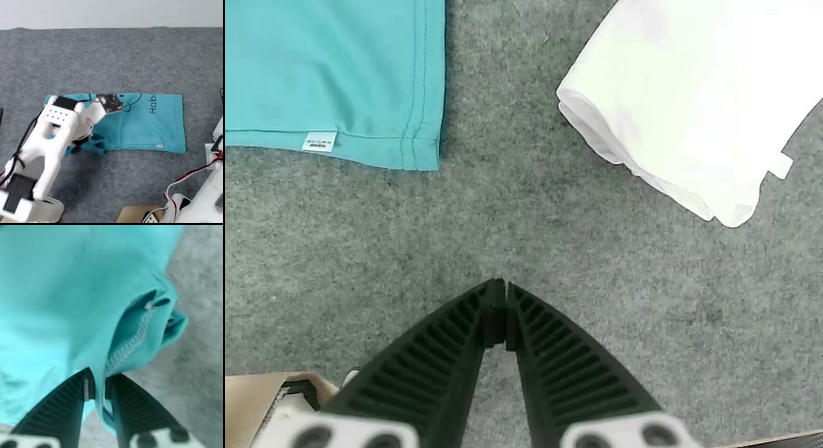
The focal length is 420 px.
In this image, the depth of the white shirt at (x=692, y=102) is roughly 24.9 cm.
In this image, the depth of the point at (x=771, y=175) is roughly 29.8 cm.
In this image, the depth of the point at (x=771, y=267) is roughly 30.3 cm.
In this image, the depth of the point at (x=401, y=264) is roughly 24.9 cm.
